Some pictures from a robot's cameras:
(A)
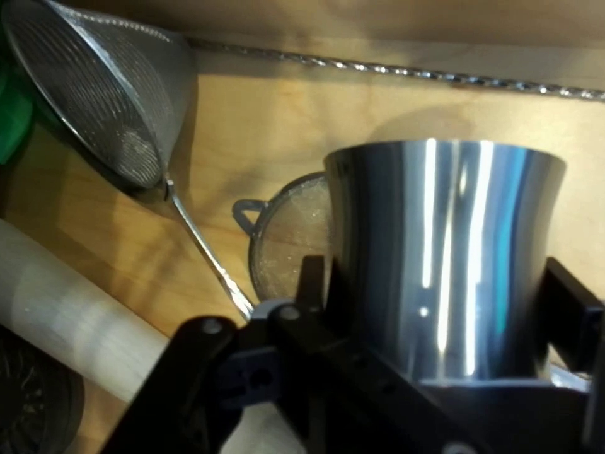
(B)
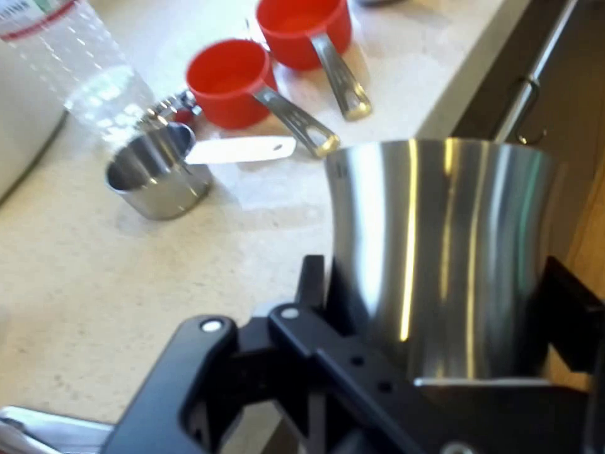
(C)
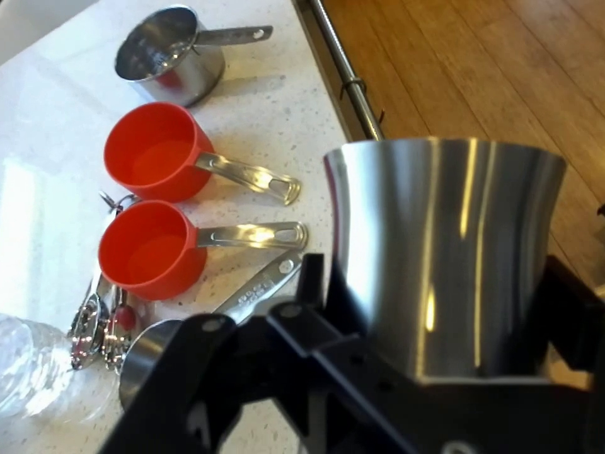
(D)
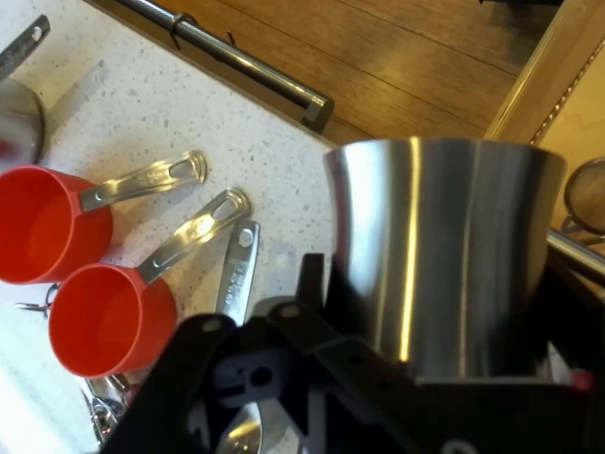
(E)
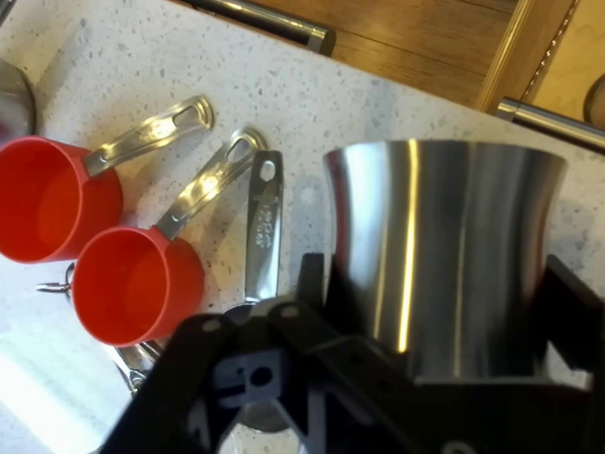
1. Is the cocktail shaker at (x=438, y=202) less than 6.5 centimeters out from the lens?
No
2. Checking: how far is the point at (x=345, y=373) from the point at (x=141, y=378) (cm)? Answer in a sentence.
The straight-line distance between the point at (x=345, y=373) and the point at (x=141, y=378) is 22.5 centimeters.
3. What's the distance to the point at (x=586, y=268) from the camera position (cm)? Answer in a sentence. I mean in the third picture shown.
The point at (x=586, y=268) appears at a camera distance of 101.1 centimeters.
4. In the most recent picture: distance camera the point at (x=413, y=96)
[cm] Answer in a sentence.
The camera is separated from the point at (x=413, y=96) by 19.7 centimeters.
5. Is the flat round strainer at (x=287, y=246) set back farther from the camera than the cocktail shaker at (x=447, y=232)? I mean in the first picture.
Yes
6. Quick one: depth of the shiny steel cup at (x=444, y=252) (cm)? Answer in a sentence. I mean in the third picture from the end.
Measured from the camera, the shiny steel cup at (x=444, y=252) is 11.5 centimeters away.
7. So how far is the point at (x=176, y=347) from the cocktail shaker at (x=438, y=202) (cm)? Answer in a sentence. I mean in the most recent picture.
From the point at (x=176, y=347) to the cocktail shaker at (x=438, y=202) it is 7.2 centimeters.
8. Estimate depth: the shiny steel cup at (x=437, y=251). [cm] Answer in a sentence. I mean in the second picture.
The range from the camera to the shiny steel cup at (x=437, y=251) is 12.3 centimeters.
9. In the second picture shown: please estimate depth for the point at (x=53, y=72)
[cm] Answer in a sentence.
The point at (x=53, y=72) lies at roughly 35.8 centimeters from the camera.
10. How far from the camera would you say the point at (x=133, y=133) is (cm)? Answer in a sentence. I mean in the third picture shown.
The image puts the point at (x=133, y=133) at a depth of 36.7 centimeters.
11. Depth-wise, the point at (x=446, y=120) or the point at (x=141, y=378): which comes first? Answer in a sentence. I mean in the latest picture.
Between the point at (x=446, y=120) and the point at (x=141, y=378), the lens is nearest to the point at (x=446, y=120).
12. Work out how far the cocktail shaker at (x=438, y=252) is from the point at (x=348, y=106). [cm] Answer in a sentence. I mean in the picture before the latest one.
The real-world distance between the cocktail shaker at (x=438, y=252) and the point at (x=348, y=106) is approximately 113.8 centimeters.
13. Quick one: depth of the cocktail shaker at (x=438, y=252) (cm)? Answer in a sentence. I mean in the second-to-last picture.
From the look of it, the cocktail shaker at (x=438, y=252) is 11.5 centimeters from the camera.
